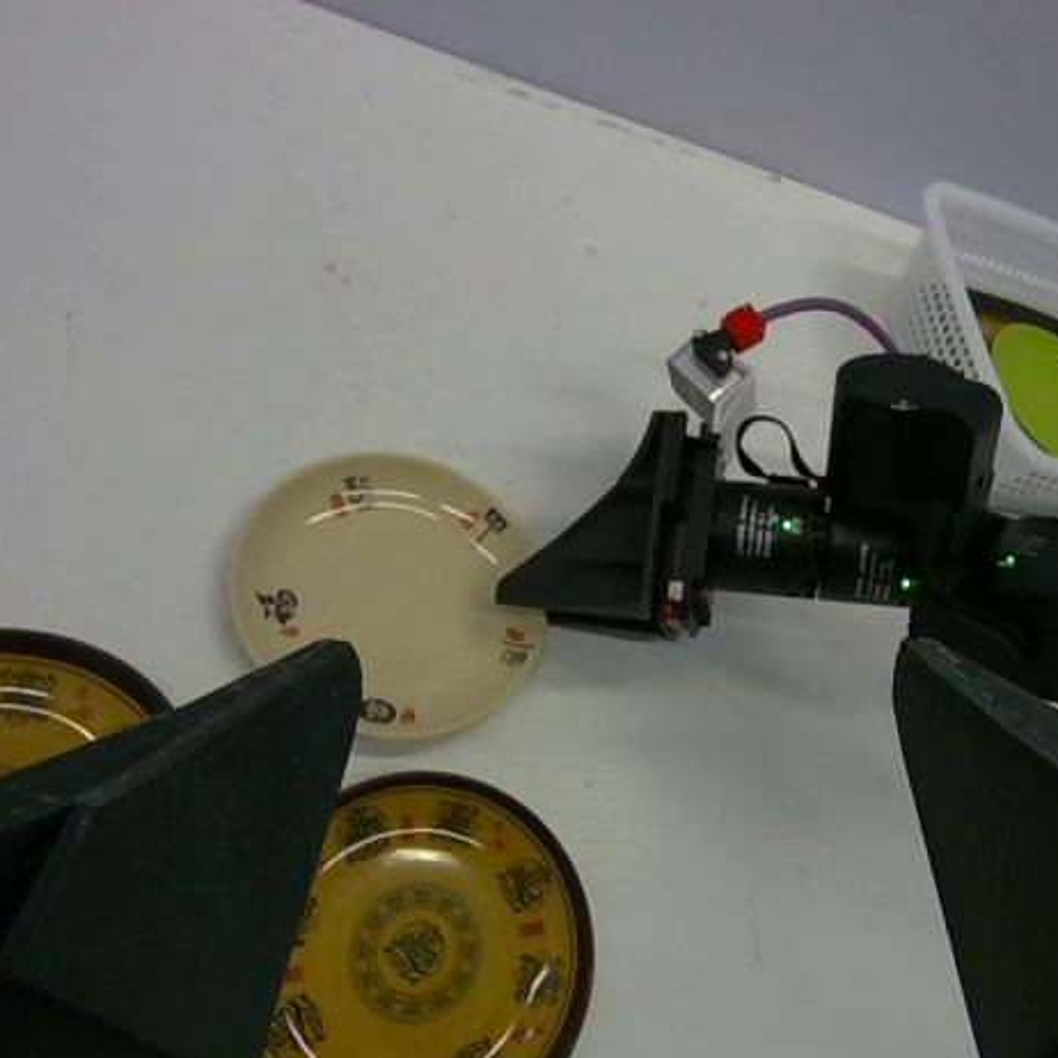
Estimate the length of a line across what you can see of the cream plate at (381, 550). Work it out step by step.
Physical size ≈ 14.8 cm
Edge pixels: (264, 504), (523, 677)
Size in pixels = sqrt((523 - 264)^2 + (677 - 504)^2) = 311 px
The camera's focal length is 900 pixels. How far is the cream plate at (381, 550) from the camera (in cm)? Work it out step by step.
Depth = focal length * physical size / size in pixels = 900 * 14.8 / 311 = 42.8 cm
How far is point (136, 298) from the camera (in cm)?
44.9
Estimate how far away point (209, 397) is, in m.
0.443
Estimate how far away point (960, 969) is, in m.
0.120
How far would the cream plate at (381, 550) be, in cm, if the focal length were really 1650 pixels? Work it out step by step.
Depth = focal length * physical size / size in pixels = 1650 * 14.8 / 311 = 78.5 cm
